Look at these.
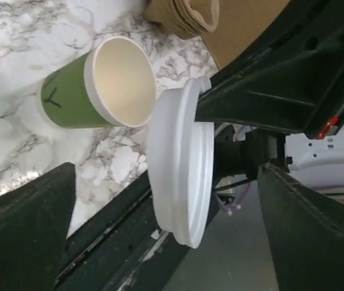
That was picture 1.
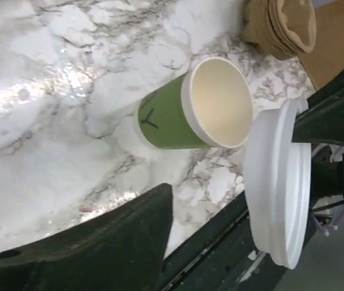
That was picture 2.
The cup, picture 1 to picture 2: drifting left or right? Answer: Right.
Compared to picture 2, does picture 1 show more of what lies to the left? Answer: No.
